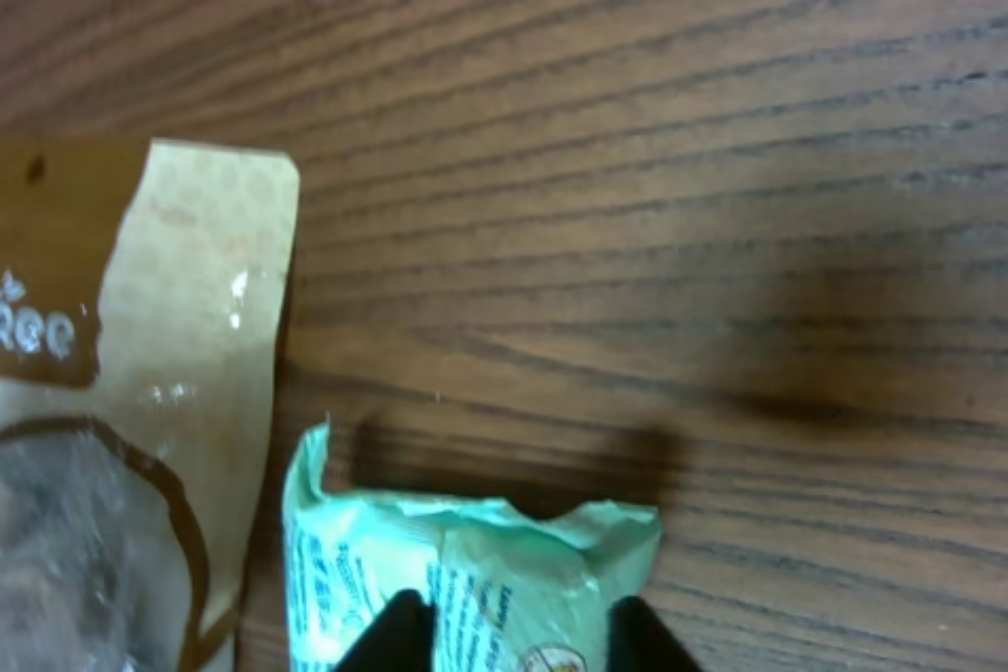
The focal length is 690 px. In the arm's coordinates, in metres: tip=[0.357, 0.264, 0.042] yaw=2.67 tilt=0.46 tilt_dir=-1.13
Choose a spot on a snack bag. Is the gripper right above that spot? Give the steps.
Snack bag: at (523, 580)
Spot straight below the gripper: (583, 568)
Error right in the image ≈ -0.009 m
Error up in the image ≈ -0.001 m
Image right, in the arm's axes = (cos(yaw), sin(yaw)) = (cos(2.67), sin(2.67)) = (-0.891, 0.454)
Image up, in the arm's axes = (-sin(yaw), cos(yaw)) = (-0.454, -0.891)
Move = error right × image right + error up × image up = -0.009 × (-0.891, 0.454) + (-0.001) × (-0.454, -0.891) = (0.008, -0.003) m
New position = tip + move = (0.357, 0.264) + (0.008, -0.003) = (0.365, 0.261) m
Length of the move = √(0.008² + (-0.003)²) = 0.009 m
Lined up (within 0.02 m)? 0.009 < 0.02, so yes
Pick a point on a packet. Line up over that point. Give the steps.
Packet: at (81, 254)
Spot straight below the gripper: (583, 568)
Error right in the image ≈ -0.136 m
Error up in the image ≈ 0.053 m
Image right, in the arm's axes = (cos(yaw), sin(yaw)) = (cos(2.67), sin(2.67)) = (-0.891, 0.454)
Image up, in the arm's axes = (-sin(yaw), cos(yaw)) = (-0.454, -0.891)
Move = error right × image right + error up × image up = -0.136 × (-0.891, 0.454) + 0.053 × (-0.454, -0.891) = (0.097, -0.109) m
New position = tip + move = (0.357, 0.264) + (0.097, -0.109) = (0.454, 0.155) m
Length of the move = √(0.097² + (-0.109)²) = 0.146 m
Lined up to begin with (within 0.02 m)? 0.146 ≥ 0.02, so no
